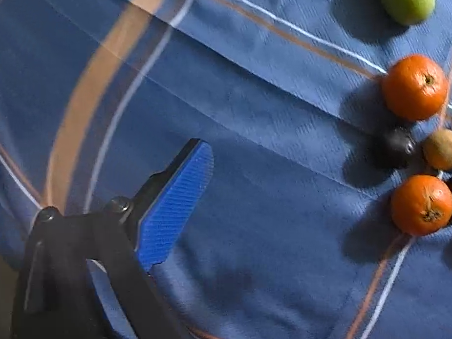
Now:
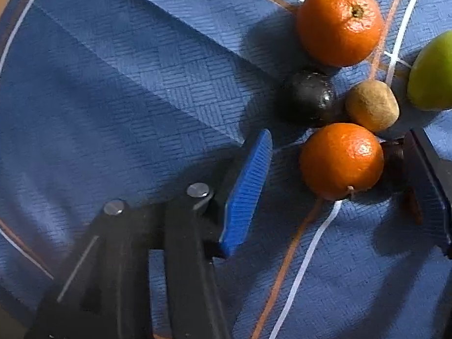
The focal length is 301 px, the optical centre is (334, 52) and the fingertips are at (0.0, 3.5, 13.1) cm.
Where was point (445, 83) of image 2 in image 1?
out of view
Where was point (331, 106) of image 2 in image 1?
[414, 152]
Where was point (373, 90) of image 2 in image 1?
[443, 137]
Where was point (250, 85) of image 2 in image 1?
[350, 140]
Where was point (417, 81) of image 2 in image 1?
out of view
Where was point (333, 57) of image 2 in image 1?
[412, 114]
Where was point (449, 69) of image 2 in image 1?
out of view
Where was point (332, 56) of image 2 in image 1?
[411, 114]
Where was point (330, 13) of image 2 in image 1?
[410, 84]
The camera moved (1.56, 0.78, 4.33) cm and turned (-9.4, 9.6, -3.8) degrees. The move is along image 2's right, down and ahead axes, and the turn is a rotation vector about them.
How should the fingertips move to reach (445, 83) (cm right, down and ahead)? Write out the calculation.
In image 1: out of view, so can't triangulate
Depth by eye ≈ 13.8 cm
Right of the camera ≈ 5.4 cm
Down from the camera ≈ 1.5 cm
From the fingertips = (right, down, depth) - fingertips = (5.4, 1.5, 13.8) - (0.0, 3.5, 13.1) = (5.4, -2.0, 0.7) cm
Would closing now pinch that exact spot? no
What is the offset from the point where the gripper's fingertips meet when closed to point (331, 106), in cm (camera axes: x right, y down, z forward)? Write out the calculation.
In image 1: (414, 152)
Lens distortion: too large to triangulate
Depth by eye ≈ 12.9 cm
Right of the camera = (x - centre x) * depth / focal length = (331 - 334) * 12.9 / 301 = -0.1 cm
Down from the camera = (y - centre y) * depth / focal length = (106 - 52) * 12.9 / 301 = 2.3 cm
From the fingertips = (right, down, depth) - fingertips = (-0.1, 2.3, 12.9) - (0.0, 3.5, 13.1) = (-0.1, -1.2, -0.2) cm
Would closing now pinch that exact spot? maybe
